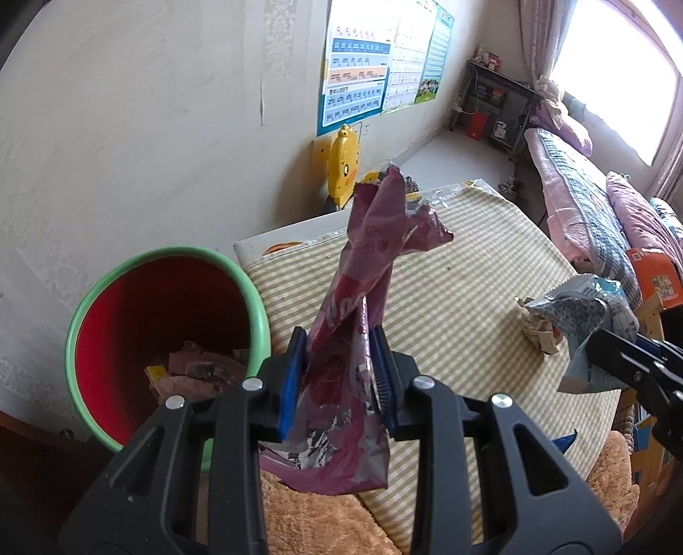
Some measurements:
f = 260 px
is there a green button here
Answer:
nope
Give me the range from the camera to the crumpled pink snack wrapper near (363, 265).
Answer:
9.3 centimeters
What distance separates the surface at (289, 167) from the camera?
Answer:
63.1 centimeters
